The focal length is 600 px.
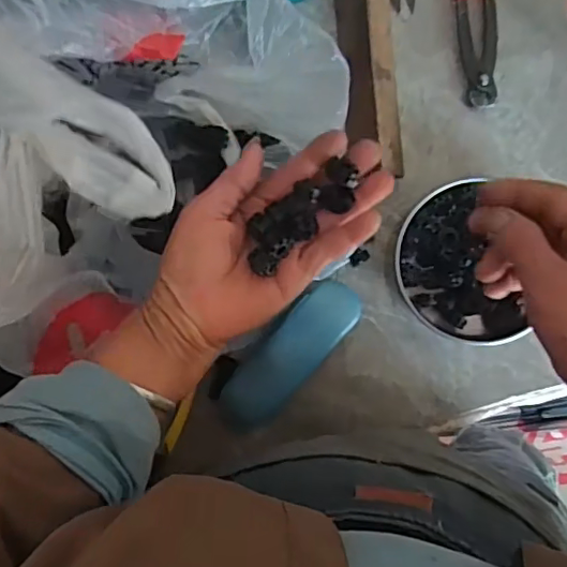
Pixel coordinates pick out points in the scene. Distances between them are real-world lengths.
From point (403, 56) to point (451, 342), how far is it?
0.882ft

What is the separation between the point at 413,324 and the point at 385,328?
2.5 centimetres

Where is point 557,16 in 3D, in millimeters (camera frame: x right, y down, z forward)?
(255, -248, 573)

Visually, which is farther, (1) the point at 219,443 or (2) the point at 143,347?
(1) the point at 219,443

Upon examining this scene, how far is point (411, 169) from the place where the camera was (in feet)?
1.83

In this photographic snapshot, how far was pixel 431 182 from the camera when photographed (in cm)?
55.6

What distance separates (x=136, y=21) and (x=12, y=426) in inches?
9.40

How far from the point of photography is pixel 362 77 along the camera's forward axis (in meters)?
0.54

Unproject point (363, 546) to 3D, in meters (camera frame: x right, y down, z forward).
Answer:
(0.034, 0.110, 0.250)

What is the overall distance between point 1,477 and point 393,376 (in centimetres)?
35.6

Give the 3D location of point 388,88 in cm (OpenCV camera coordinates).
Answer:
(9.4, -17.5, 54.7)

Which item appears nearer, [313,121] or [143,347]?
[143,347]

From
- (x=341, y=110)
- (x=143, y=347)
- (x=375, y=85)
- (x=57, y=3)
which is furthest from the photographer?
(x=375, y=85)

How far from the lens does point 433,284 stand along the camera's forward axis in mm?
547

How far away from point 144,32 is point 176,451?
1.188ft

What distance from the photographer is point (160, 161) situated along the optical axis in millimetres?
240

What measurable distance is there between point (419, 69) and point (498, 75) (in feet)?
0.24

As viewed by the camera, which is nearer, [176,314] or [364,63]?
[176,314]

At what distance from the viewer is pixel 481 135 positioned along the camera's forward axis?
55.9cm

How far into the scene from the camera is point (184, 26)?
1.259 ft

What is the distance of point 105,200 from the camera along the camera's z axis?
235 mm

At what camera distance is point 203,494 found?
0.23 m

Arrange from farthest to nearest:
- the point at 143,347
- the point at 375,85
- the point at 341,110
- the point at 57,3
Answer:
the point at 375,85 > the point at 341,110 > the point at 143,347 > the point at 57,3
